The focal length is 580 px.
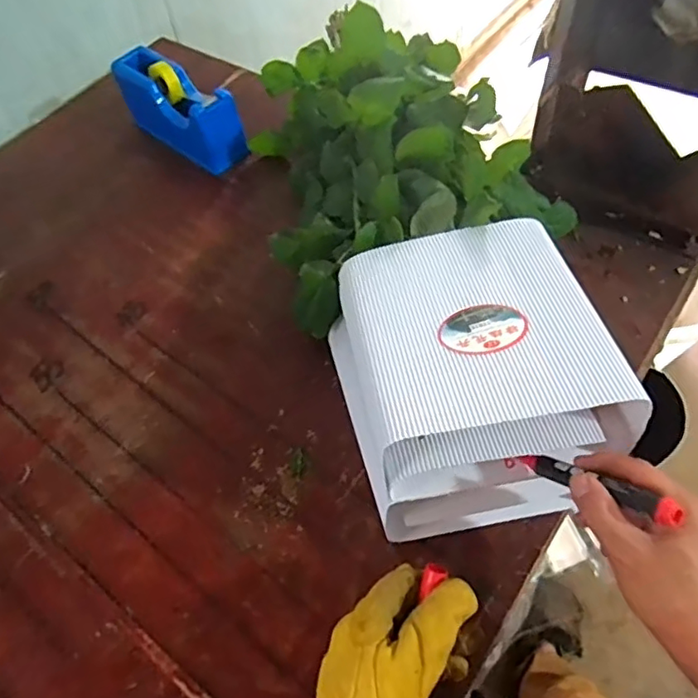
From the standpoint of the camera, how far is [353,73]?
0.720 meters

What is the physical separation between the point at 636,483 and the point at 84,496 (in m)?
0.483

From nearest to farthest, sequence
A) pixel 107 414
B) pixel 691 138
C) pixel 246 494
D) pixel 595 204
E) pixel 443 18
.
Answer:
pixel 246 494
pixel 107 414
pixel 595 204
pixel 691 138
pixel 443 18

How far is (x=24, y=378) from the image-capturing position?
0.638m

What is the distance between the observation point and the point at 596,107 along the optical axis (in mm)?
621

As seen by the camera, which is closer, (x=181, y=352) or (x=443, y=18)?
(x=181, y=352)

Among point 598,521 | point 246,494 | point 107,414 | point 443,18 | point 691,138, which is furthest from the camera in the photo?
point 443,18

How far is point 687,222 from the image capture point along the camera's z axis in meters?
0.650

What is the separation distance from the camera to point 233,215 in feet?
2.511

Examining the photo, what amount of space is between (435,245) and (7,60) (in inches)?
32.69

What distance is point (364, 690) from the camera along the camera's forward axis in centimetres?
37.2

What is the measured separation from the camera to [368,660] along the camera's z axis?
0.378m

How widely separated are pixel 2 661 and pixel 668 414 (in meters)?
0.698

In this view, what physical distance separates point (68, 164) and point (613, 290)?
757 millimetres

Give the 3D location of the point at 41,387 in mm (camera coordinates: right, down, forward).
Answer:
(-335, 42, 629)

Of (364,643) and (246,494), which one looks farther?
(246,494)

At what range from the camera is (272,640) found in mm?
476

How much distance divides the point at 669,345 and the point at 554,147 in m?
0.614

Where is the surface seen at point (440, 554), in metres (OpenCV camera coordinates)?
(0.080, 0.178, 0.501)

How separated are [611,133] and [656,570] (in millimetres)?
482

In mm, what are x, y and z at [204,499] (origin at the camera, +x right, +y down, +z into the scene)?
(-138, 143, 549)

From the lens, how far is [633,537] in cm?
35.6
